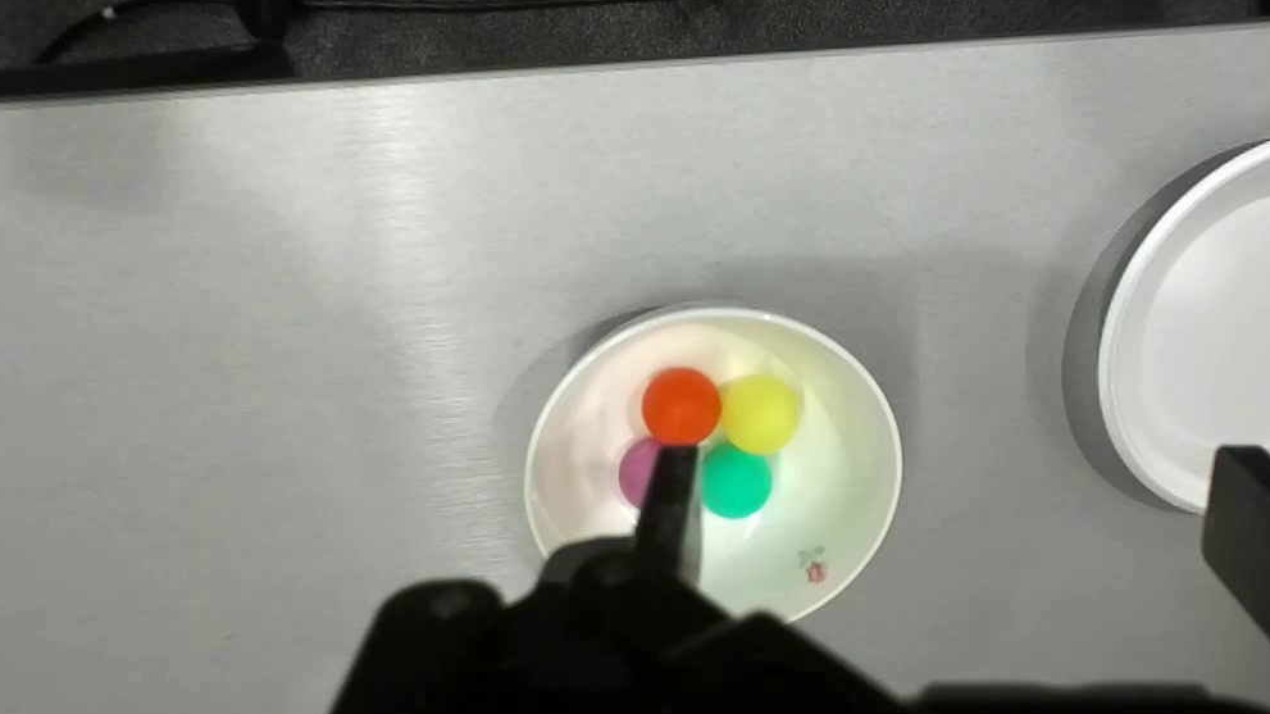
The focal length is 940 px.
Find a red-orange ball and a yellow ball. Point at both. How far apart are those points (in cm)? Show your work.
Red-orange ball: pixel (681, 396), depth ≈ 45.6 cm
Yellow ball: pixel (760, 400), depth ≈ 46.4 cm
Difference across the image ≈ 3.8 cm
Depth difference = 46.4 - 45.6 = 0.8 cm
Total distance = √(difference across the image² + depth difference²) = √(3.8² + 0.8²) = 3.9 cm
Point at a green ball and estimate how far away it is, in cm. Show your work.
Location: (732, 467)
Edge pixels: (736, 448), (736, 518)
Size in the image = 518 - 448 = 70 px
True size ≈ 3.7 cm
Depth = focal length × true size / size in the image = 940 × 3.7 / 70 = 49.7 cm
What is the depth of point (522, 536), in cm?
52.1
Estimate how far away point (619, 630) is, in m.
0.105
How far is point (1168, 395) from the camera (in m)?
0.536
